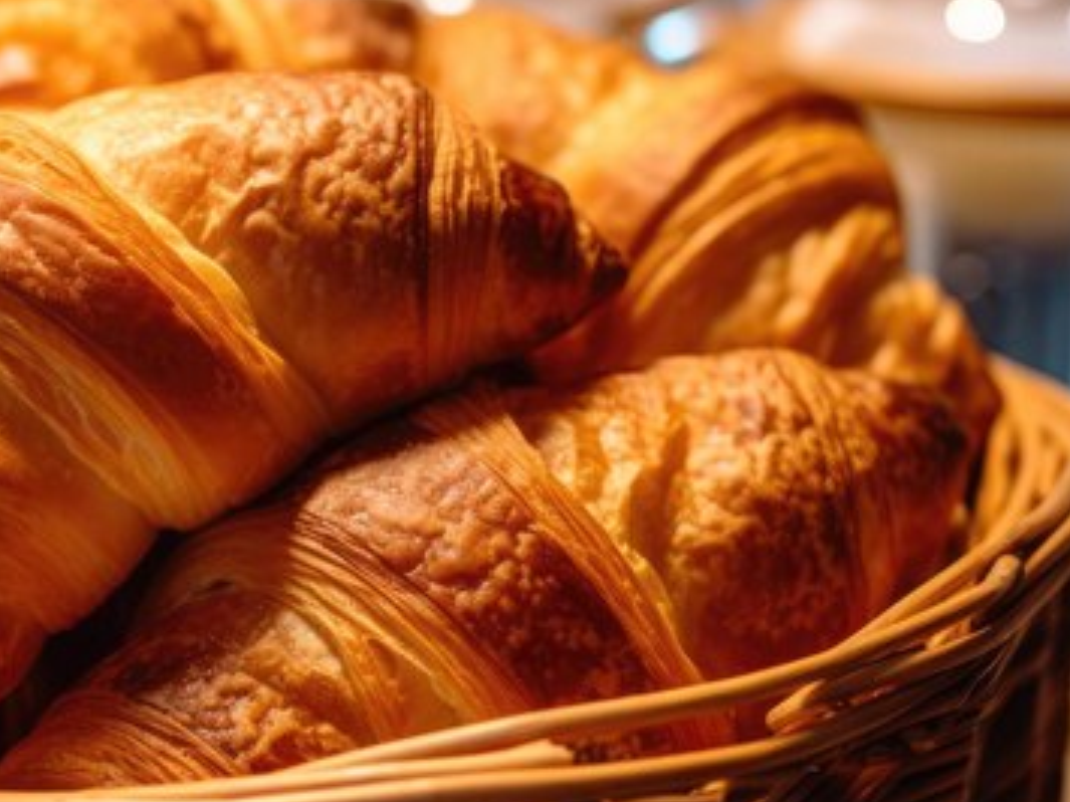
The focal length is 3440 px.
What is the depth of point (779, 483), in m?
0.456
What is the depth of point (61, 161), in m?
0.452
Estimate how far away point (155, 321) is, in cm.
44.1
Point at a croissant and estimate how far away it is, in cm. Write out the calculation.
Pixel: (525, 568)
Edge pixels: (1, 767), (959, 441)
Size in pixels = sqrt((959 - 1)^2 + (767 - 441)^2) = 1012 px
Physical size: about 13.0 cm
Distance from the camera = focal length * physical size / size in pixels = 3440 * 13.0 / 1012 = 44.2 cm
